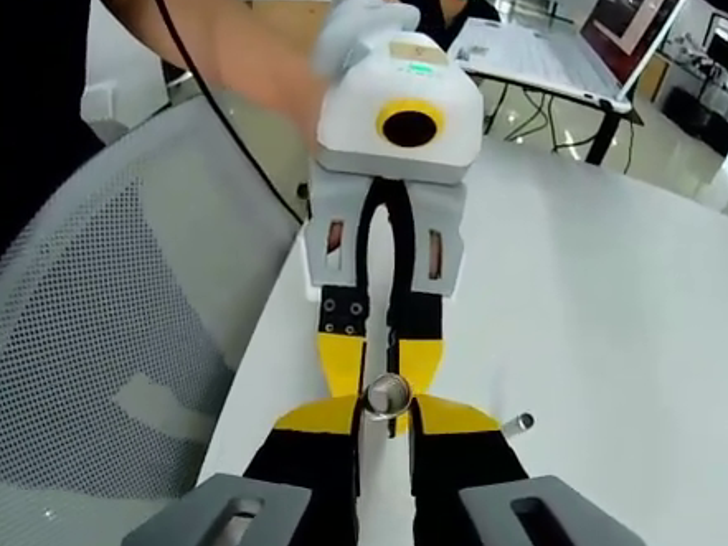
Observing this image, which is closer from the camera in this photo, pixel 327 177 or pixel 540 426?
pixel 327 177

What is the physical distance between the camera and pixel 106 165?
183mm

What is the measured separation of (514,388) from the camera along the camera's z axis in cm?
26.4

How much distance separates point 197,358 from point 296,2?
2334 millimetres

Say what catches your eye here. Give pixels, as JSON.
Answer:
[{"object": "ring", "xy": [388, 391]}]

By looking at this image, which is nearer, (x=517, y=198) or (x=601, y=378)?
(x=601, y=378)

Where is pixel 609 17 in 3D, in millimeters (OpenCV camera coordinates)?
(410, -418, 353)

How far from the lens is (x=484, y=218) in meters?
0.39

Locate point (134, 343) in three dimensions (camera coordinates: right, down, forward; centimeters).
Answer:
(-16.4, 5.4, 20.9)

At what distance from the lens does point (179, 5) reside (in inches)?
6.93

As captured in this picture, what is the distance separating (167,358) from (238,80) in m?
0.22

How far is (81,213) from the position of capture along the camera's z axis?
0.17 metres

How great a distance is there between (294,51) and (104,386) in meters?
0.27

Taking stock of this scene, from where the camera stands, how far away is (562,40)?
481 millimetres

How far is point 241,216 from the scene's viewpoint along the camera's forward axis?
30.1cm

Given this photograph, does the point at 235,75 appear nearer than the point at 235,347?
Yes

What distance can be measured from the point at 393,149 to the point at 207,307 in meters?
0.20

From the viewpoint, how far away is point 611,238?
0.38 metres
